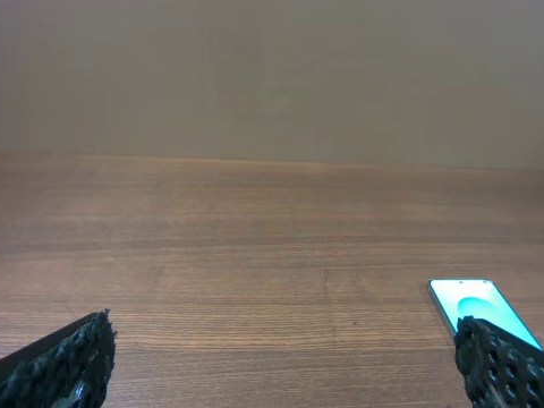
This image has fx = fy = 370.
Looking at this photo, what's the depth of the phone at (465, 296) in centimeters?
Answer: 35.7 cm
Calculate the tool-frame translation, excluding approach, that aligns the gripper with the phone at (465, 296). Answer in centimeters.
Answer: right 16.9 cm, then down 16.5 cm
